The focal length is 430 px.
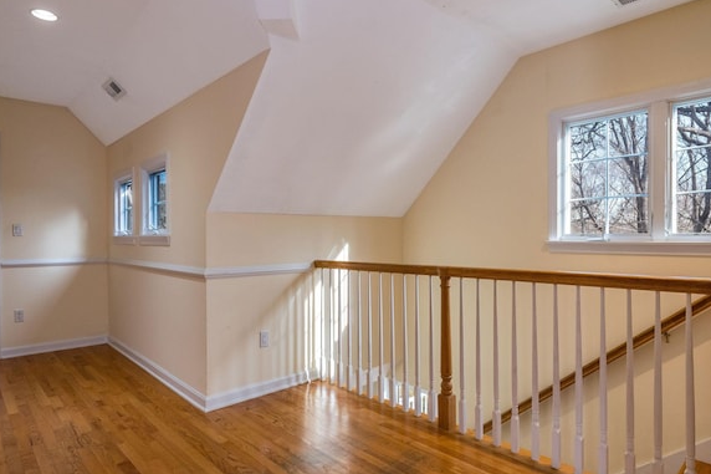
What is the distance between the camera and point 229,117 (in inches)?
104

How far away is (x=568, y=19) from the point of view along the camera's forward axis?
2.76 metres

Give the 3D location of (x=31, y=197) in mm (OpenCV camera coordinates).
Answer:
(-3160, -387, 4204)

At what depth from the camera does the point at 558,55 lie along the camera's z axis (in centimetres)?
310

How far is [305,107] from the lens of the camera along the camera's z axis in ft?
8.75

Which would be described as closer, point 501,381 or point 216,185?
point 216,185

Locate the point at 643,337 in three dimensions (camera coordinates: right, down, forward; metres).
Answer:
(1.75, 0.61, 2.65)

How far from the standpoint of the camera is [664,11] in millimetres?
2660

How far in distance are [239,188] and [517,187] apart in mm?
2071

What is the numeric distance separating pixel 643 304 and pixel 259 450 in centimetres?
248

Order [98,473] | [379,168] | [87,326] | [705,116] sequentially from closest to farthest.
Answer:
1. [98,473]
2. [705,116]
3. [379,168]
4. [87,326]

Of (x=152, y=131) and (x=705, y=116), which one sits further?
(x=152, y=131)

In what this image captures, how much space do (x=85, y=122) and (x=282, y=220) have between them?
8.96ft

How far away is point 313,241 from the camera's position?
3.44 meters

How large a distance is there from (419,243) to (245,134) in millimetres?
2061

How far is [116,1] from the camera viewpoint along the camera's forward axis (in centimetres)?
255

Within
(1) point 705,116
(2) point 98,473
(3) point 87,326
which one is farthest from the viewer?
(3) point 87,326

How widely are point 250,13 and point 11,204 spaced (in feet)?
11.2

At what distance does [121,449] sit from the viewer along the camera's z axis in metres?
2.30

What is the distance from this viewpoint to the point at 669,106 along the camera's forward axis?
8.81 feet

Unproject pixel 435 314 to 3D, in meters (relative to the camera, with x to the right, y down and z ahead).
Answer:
(0.77, 0.74, 4.16)

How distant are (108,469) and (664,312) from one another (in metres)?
3.21
